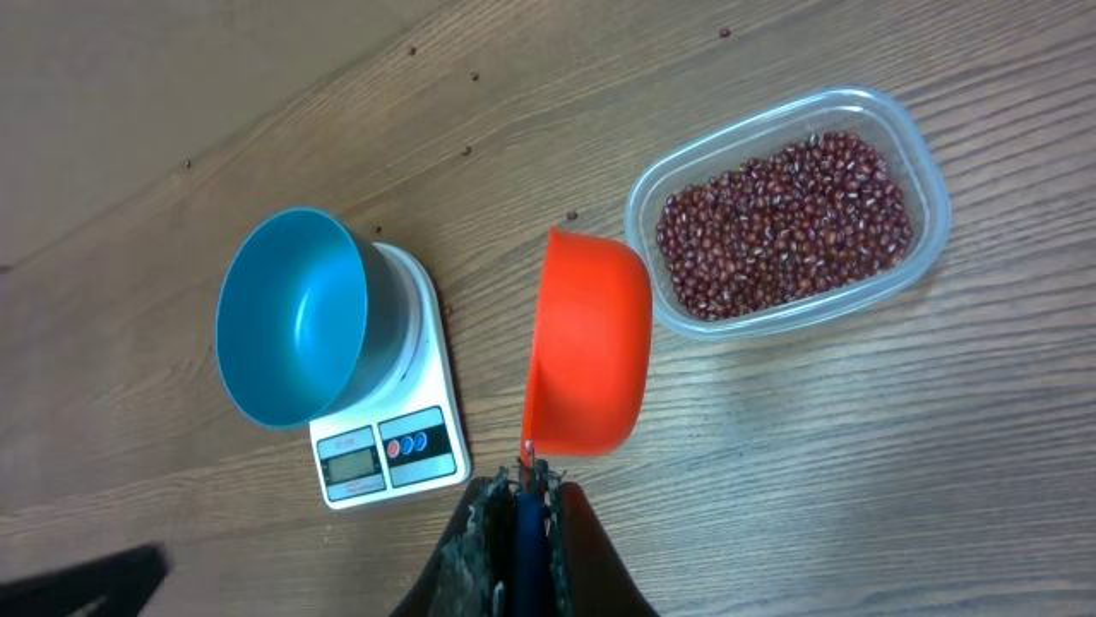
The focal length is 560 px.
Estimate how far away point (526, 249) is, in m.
0.450
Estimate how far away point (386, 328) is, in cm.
40.2
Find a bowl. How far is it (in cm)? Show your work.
Location: (858, 110)
Endpoints: (750, 116), (825, 319)
Size in pixels = √((825 − 750)² + (319 − 116)²) = 216 px
Physical size ≈ 12.0 cm
Depth = focal length × physical size / size in pixels = 560 × 12.0 / 216 = 31.1 cm
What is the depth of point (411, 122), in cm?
52.7
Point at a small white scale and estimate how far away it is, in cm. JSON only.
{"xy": [389, 451], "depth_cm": 46.0}
